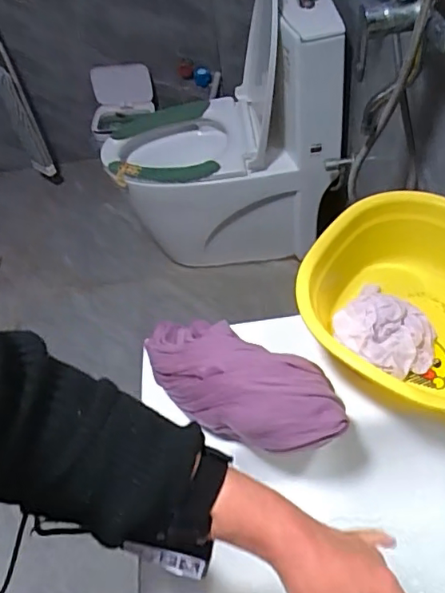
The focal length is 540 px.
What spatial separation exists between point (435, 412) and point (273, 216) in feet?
3.372

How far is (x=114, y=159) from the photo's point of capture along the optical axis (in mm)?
1448

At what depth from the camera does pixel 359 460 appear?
0.616m

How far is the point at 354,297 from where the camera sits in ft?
2.209

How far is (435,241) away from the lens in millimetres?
654

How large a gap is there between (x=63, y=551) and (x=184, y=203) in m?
0.881

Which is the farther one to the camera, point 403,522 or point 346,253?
point 346,253

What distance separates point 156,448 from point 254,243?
129.8cm

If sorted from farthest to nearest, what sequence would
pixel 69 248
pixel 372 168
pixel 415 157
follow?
pixel 69 248, pixel 372 168, pixel 415 157

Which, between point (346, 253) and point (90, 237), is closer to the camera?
point (346, 253)

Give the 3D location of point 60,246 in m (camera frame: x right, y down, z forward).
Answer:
(-0.538, -0.171, 1.831)

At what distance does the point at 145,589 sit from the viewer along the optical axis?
514mm

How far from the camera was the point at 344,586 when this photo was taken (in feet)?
1.277

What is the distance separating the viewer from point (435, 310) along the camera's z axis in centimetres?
65.8

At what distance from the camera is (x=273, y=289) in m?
1.611

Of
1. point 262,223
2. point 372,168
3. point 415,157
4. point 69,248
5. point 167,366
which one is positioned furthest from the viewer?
point 69,248

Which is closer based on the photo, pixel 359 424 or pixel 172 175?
pixel 359 424

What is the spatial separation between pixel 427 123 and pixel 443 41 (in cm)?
19.2

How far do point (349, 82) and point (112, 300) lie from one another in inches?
36.99

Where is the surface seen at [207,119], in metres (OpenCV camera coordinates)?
(-0.045, -0.518, 1.545)

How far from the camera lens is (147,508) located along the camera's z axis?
14.62 inches

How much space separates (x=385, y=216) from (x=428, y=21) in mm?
266

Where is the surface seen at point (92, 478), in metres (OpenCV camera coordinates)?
(-0.082, 0.114, 0.361)
